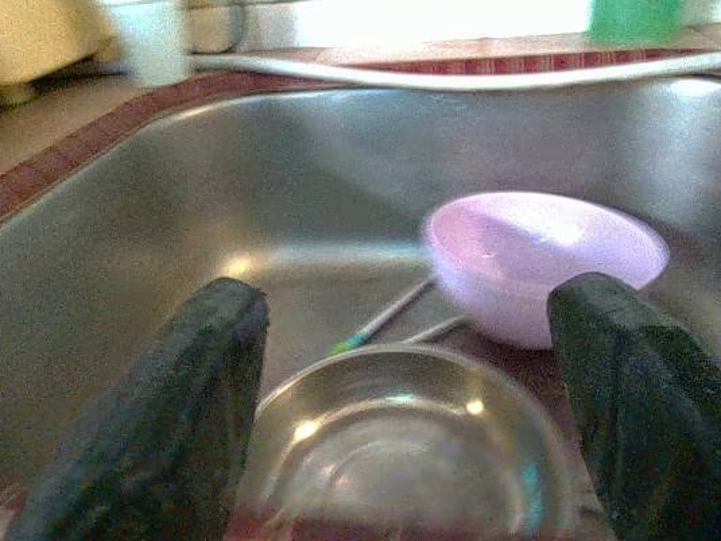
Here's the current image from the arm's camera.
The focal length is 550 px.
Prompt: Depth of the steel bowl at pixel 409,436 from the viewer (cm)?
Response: 30.0

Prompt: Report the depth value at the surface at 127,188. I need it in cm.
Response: 33.3

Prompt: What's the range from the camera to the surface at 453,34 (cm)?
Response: 40.9

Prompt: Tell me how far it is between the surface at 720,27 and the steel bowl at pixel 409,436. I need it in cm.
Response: 34.7

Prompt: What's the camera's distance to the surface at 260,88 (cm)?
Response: 37.1

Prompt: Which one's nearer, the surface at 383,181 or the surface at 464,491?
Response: surface at 464,491

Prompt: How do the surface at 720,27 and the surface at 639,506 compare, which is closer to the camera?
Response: surface at 639,506

